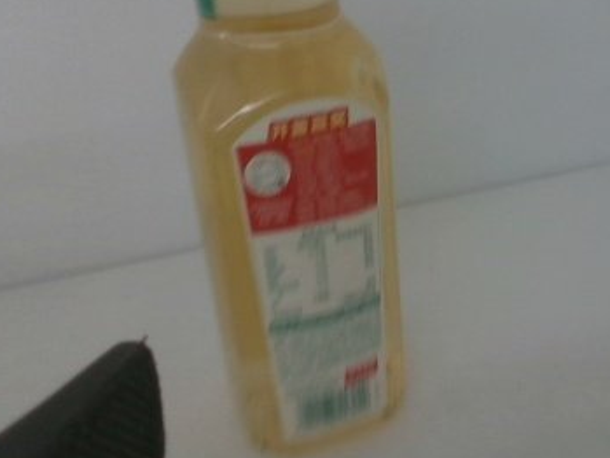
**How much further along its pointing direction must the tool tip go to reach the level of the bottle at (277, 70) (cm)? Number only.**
10.7

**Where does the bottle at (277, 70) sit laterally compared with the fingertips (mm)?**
left 29

